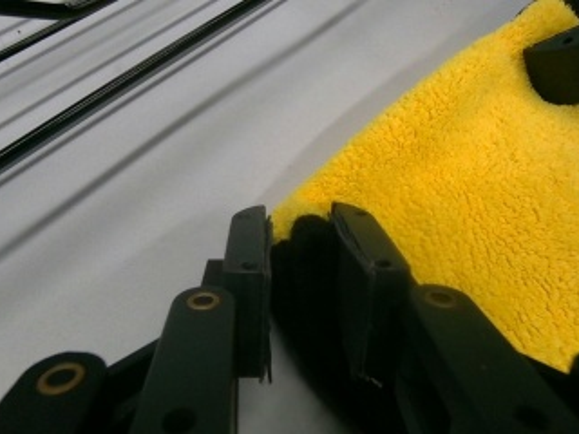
I need to know if the point at 382,246 is closer than 3cm to the camera.
=> No
distance camera the point at 114,172
=> 12.0cm
Which one's further back, the point at 512,187 or the point at 426,60?
=> The point at 426,60
How far are the point at 114,187 and the point at 512,187 from each other?
=> 11.5cm
I want to know how far the point at 96,281 is from the camera.
=> 10.6cm
